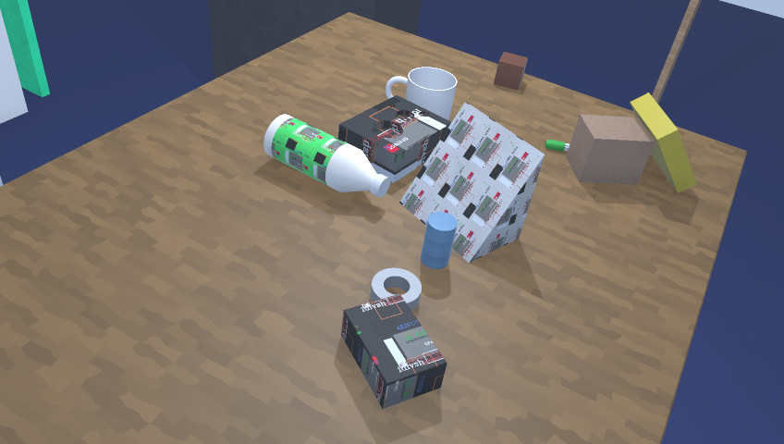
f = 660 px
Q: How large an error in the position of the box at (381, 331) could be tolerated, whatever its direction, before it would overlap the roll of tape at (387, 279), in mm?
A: 6mm
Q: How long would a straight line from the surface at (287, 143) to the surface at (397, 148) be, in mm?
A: 159mm
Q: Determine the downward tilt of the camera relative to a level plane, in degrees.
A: 39°
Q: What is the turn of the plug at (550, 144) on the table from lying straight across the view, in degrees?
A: 8°
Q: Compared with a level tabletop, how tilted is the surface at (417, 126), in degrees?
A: 0°
